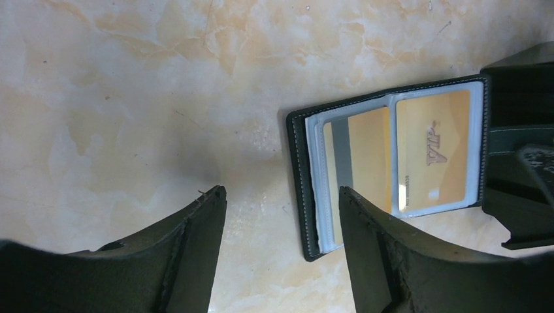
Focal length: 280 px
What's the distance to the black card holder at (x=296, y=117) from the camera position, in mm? approximately 165 mm
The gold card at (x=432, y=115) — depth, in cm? approximately 19.8 cm
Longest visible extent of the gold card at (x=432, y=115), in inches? approximately 3.3 in
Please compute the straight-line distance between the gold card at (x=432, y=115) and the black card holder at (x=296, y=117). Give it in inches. approximately 4.0 in
